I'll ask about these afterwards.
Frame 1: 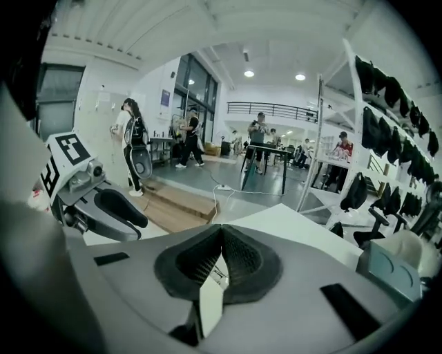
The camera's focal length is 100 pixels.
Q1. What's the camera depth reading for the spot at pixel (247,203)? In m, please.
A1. 1.40

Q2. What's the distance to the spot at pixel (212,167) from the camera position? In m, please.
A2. 3.07

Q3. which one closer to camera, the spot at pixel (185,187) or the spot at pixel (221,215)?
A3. spot at pixel (221,215)

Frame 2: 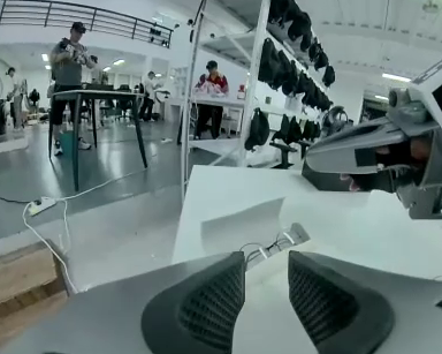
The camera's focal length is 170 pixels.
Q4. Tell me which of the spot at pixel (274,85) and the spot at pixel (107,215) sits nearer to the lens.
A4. spot at pixel (274,85)

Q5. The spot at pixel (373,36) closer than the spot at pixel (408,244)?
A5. No

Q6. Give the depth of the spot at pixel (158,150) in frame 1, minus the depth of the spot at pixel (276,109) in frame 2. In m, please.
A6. 1.49

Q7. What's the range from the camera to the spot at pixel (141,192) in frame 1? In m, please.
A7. 1.62

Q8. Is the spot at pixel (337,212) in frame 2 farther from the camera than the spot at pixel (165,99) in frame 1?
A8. No

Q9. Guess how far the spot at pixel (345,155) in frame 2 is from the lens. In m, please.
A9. 0.14

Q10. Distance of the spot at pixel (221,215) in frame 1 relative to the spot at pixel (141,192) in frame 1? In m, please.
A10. 1.48

